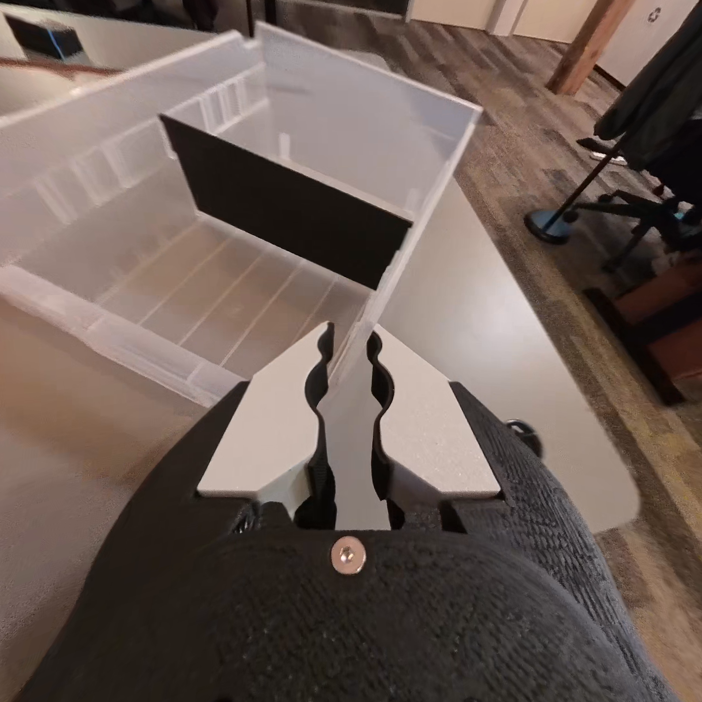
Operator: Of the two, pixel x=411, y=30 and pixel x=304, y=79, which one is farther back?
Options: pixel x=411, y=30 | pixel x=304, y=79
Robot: pixel x=411, y=30
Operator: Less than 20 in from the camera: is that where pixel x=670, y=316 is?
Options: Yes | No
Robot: No
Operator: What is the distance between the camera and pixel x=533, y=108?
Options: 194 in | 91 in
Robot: 91 in
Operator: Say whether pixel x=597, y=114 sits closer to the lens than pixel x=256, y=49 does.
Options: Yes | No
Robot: No
